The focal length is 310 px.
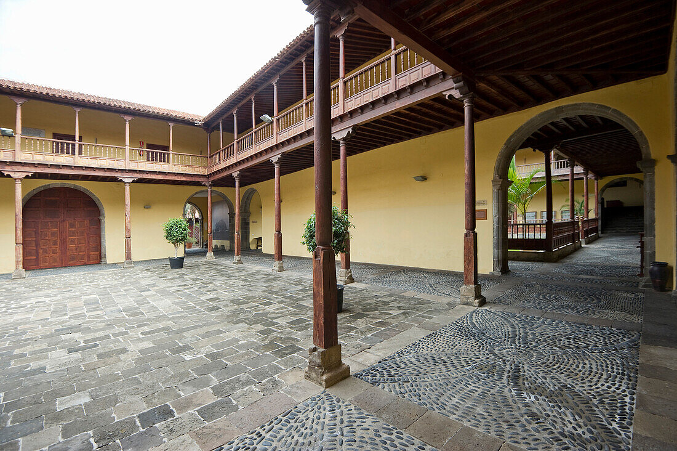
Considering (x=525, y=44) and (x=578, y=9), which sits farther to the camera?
(x=525, y=44)

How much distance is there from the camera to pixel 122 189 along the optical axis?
1475 cm

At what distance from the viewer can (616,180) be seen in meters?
19.3

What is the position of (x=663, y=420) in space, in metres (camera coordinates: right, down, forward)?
(2.24, 1.34, 2.15)

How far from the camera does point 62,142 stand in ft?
41.2

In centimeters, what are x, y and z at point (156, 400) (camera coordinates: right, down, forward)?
(-153, 147, 262)

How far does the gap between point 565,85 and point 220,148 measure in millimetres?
12623

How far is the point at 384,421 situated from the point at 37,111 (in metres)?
17.8

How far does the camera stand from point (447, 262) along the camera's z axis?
8.98 metres

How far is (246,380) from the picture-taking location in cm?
292

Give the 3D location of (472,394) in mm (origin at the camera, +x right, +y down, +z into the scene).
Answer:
(1103, 1386, 2568)

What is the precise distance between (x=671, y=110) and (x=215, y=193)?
752 inches

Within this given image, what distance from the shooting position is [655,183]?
5.86 meters

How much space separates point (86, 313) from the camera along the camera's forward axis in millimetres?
5531

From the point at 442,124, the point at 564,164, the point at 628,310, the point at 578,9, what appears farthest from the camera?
the point at 564,164

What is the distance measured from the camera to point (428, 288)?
6762 millimetres

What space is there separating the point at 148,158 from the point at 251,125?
18.0ft

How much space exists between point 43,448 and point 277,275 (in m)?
7.20

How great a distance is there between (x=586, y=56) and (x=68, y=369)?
8.30m

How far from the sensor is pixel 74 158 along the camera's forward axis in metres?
11.7

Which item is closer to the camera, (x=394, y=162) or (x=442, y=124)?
(x=442, y=124)

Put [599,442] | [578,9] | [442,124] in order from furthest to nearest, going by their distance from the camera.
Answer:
[442,124], [578,9], [599,442]

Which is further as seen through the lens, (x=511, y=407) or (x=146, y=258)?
(x=146, y=258)
